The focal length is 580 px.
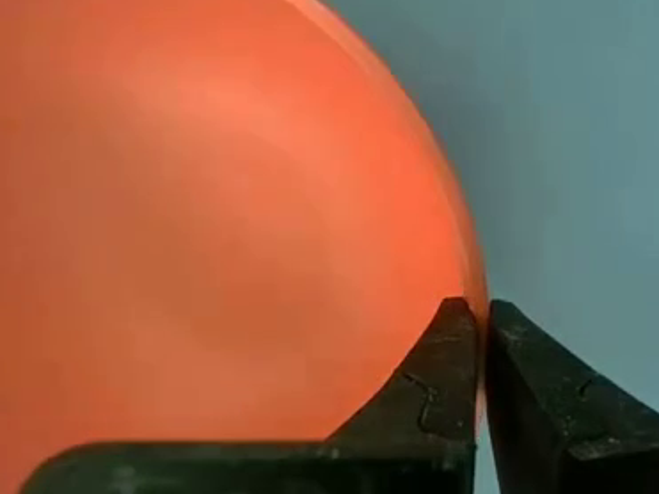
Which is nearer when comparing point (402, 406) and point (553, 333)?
point (402, 406)

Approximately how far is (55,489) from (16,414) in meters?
0.125

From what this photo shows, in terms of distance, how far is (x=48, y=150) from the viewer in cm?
13.8

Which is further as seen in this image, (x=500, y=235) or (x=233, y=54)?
(x=500, y=235)

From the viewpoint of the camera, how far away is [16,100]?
131 mm

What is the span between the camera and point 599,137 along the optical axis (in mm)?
162

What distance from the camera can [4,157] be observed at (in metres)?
0.137

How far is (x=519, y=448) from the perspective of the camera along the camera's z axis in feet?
0.237

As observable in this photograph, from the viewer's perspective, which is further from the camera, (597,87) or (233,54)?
(597,87)

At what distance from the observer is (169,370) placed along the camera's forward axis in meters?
0.154

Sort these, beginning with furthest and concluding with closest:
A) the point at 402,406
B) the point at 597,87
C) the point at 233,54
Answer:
the point at 597,87 → the point at 233,54 → the point at 402,406

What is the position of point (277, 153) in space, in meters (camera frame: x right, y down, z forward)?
(-0.011, -0.021, 0.132)

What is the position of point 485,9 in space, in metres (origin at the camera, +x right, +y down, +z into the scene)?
(0.044, -0.067, 0.155)

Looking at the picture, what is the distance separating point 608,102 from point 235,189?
109mm

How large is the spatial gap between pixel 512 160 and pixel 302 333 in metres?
0.081

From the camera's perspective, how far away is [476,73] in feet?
0.529

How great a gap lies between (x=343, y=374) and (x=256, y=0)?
8.6 cm

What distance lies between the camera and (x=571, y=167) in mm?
166

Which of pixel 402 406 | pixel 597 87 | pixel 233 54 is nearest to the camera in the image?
pixel 402 406

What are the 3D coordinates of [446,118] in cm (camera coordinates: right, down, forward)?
(3.5, -3.9, 16.7)

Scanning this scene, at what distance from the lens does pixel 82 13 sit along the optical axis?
0.117 meters

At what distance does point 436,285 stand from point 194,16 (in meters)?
0.071
